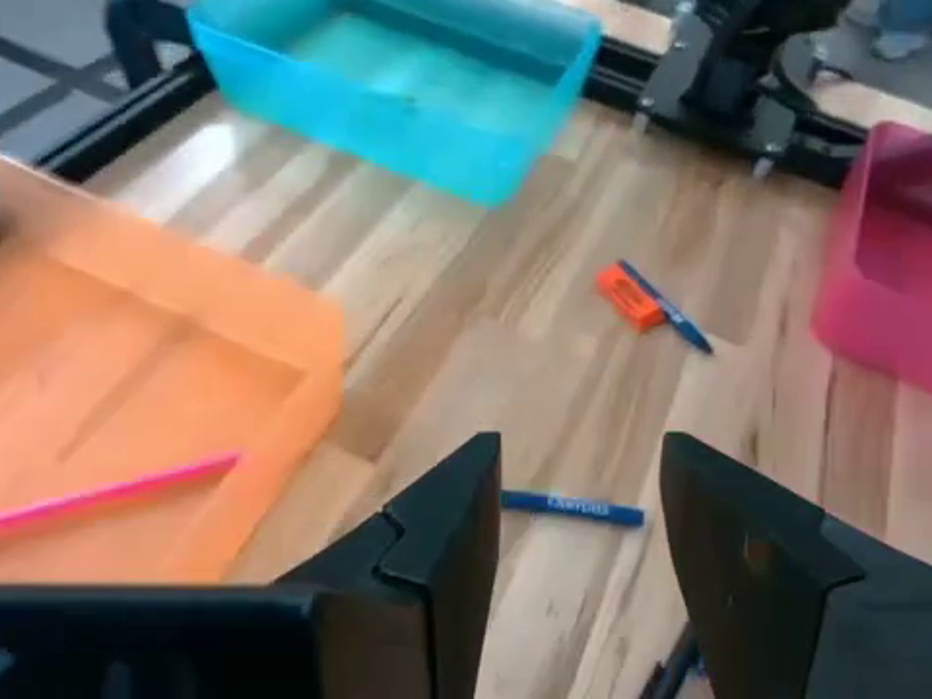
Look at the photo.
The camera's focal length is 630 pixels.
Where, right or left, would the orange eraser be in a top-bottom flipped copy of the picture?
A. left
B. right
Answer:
B
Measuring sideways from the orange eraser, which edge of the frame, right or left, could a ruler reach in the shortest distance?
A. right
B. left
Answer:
A
